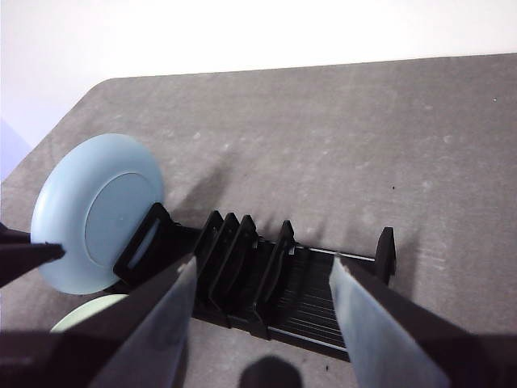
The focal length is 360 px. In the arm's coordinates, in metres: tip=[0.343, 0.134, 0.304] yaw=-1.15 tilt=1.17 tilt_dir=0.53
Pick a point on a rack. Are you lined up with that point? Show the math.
Rack: at (307, 291)
Going straight down, the gripper lands: below the picture
Error right in the picture ≈ -0.020 m
Error up in the picture ≈ 0.149 m
Picture right, in the arm's axes = (cos(yaw), sin(yaw)) = (cos(-1.15), sin(-1.15)) = (0.408, -0.913)
Picture up, in the arm's axes = (-sin(yaw), cos(yaw)) = (0.913, 0.408)
Move = error right × picture right + error up × picture up = -0.020 × (0.408, -0.913) + 0.149 × (0.913, 0.408) = (0.128, 0.079) m
Goal = tip + move = (0.343, 0.134) + (0.128, 0.079) = (0.471, 0.213) m
Distance to move = √(0.128² + 0.079²) = 0.150 m
Lined up (within 0.02 m)? 0.150 ≥ 0.02, so no
